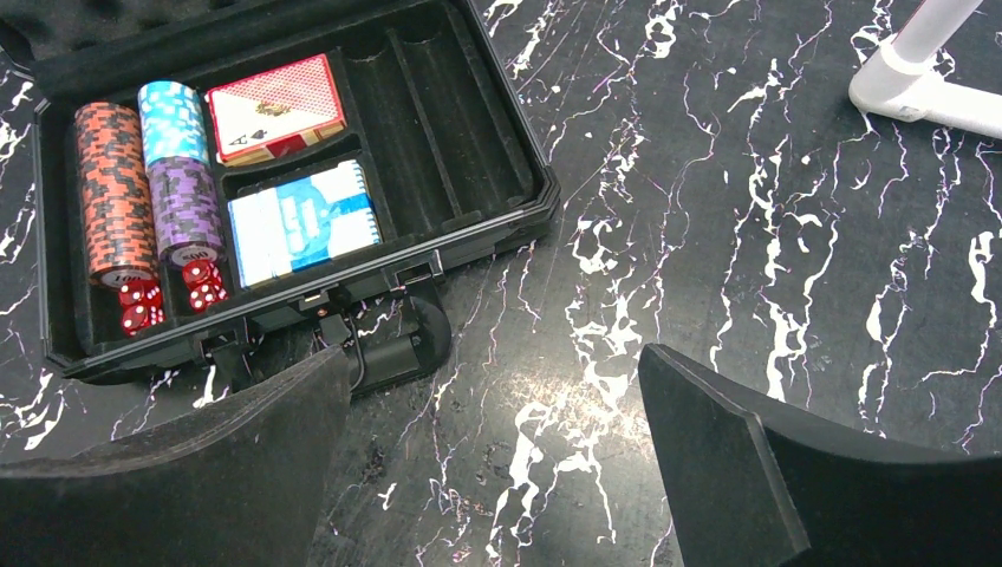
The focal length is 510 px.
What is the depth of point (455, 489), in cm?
30.5
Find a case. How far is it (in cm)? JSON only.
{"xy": [436, 136], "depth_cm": 37.6}
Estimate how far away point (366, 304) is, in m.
0.347
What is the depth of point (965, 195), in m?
0.349
